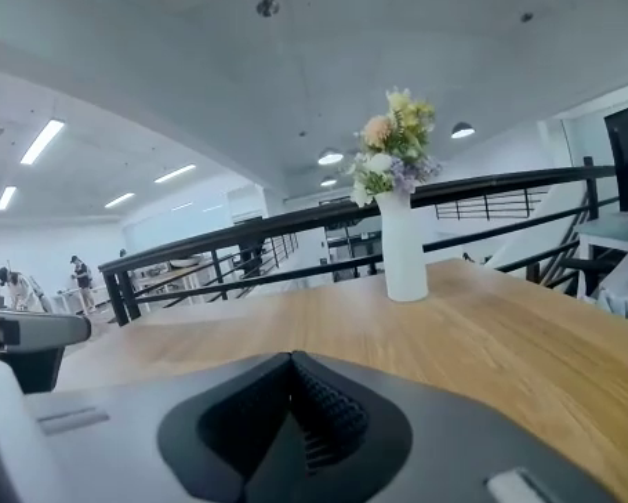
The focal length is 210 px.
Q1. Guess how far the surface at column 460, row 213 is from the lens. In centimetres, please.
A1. 553.6 cm.

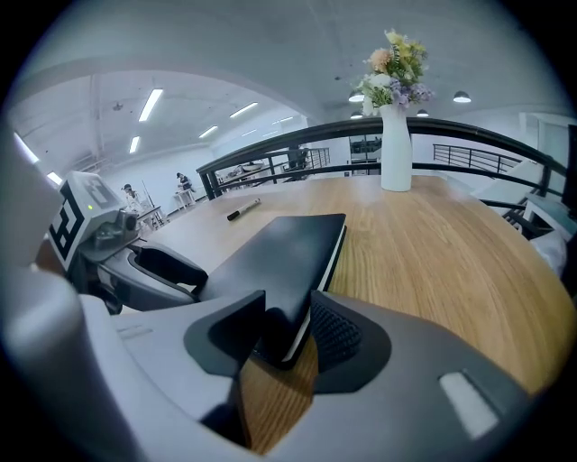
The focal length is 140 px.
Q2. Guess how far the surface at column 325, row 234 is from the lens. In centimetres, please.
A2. 15.7 cm.

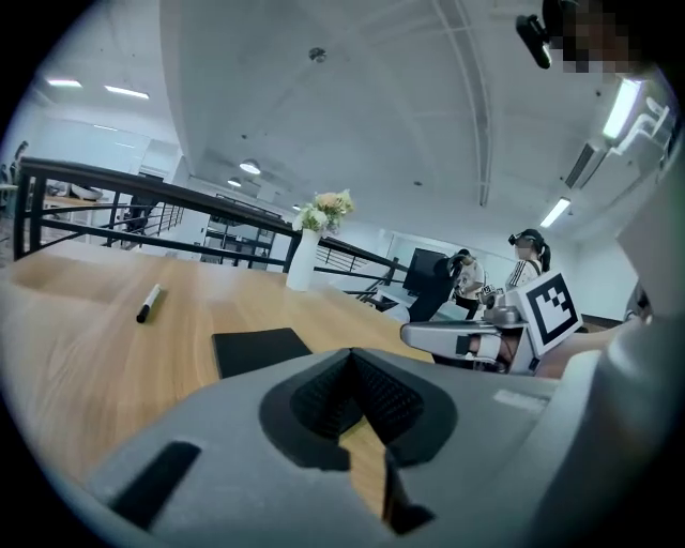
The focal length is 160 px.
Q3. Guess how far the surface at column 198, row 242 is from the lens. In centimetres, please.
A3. 481.7 cm.

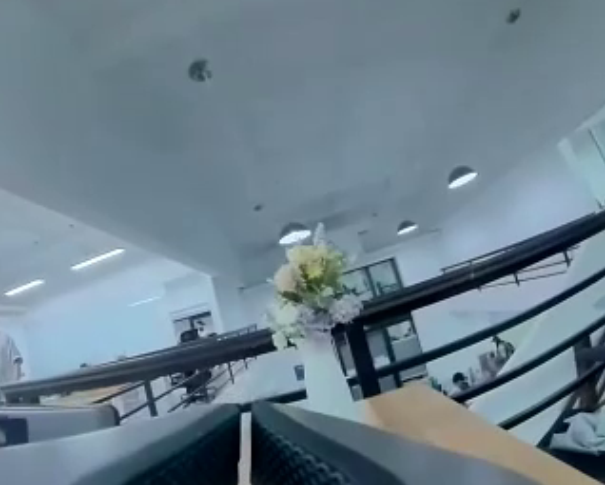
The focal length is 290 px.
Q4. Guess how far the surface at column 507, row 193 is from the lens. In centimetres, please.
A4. 495.9 cm.

